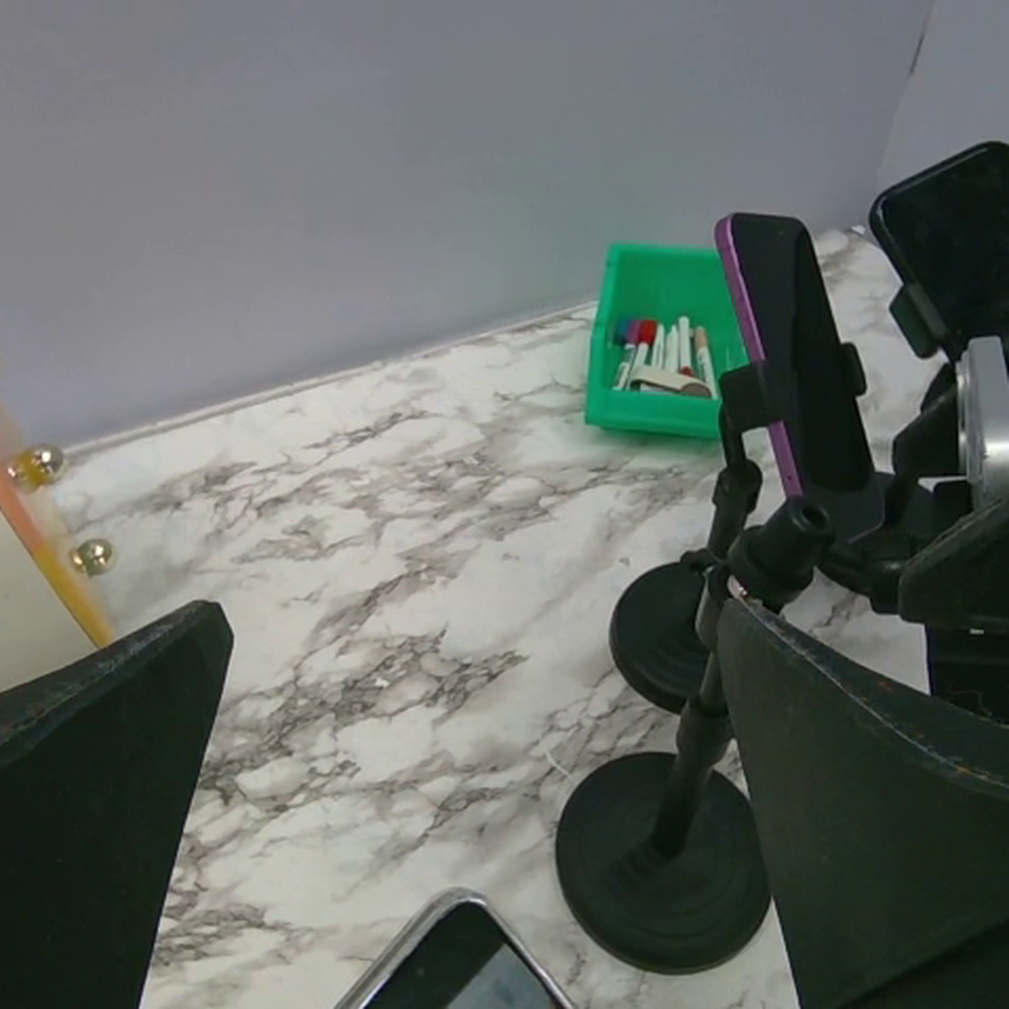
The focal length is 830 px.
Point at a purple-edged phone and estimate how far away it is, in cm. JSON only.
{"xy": [820, 441], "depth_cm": 35.2}
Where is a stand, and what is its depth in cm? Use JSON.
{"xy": [660, 868], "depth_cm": 41.4}
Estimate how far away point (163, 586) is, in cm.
56.5
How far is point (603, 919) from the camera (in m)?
0.403
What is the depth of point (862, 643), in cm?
52.5
